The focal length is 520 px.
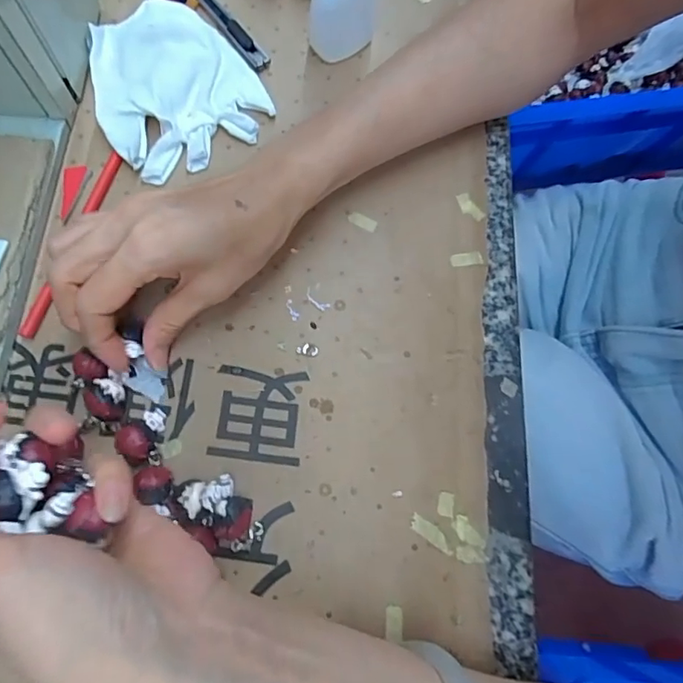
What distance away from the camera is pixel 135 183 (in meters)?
0.308

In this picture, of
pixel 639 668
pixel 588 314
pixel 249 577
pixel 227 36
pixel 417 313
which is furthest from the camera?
pixel 639 668

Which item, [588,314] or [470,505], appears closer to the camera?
[470,505]

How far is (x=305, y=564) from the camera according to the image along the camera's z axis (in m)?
0.268

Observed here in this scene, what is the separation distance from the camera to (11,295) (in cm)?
27.3

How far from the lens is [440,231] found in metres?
0.316

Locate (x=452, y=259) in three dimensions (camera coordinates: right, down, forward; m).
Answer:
(0.063, -0.050, 0.314)

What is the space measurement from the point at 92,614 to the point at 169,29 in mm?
343

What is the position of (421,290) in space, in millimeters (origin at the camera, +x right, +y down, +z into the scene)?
(43, -31, 306)

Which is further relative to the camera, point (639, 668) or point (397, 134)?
point (639, 668)

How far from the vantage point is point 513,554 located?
28.5 cm

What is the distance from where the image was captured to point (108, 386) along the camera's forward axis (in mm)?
264

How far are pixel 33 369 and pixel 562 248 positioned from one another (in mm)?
406

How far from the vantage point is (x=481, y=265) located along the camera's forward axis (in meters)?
0.318

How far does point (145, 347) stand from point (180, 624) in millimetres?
144

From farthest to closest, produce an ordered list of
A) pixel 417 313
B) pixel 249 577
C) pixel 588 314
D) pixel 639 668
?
pixel 639 668 > pixel 588 314 > pixel 417 313 > pixel 249 577

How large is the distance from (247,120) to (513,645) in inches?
12.48

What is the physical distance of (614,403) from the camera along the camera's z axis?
1.275 ft

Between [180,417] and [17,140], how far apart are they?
201 mm

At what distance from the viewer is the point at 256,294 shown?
0.976 ft

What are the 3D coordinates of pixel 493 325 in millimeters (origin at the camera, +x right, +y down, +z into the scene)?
(85, -12, 314)

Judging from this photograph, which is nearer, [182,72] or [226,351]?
[226,351]
